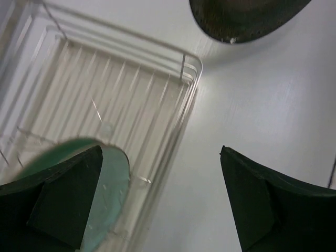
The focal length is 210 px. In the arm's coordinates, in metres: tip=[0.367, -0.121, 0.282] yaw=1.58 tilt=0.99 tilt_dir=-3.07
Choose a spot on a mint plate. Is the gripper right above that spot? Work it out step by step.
Mint plate: at (111, 181)
Going straight down, the gripper lands at: (180, 150)
Offset right in the picture ≈ -0.103 m
Offset up in the picture ≈ -0.047 m
Picture right, in the arm's axes = (cos(yaw), sin(yaw)) = (cos(1.58), sin(1.58)) = (-0.009, 1.000)
Picture up, in the arm's axes = (-sin(yaw), cos(yaw)) = (-1.000, -0.009)
Move = offset right × picture right + offset up × picture up = -0.103 × (-0.009, 1.000) + (-0.047) × (-1.000, -0.009) = (0.048, -0.103) m
Goal = tip + move = (0.367, -0.121) + (0.048, -0.103) = (0.415, -0.224) m
Distance to move = √(0.048² + (-0.103)²) = 0.114 m
Lined up (within 0.02 m)? 0.114 ≥ 0.02, so no
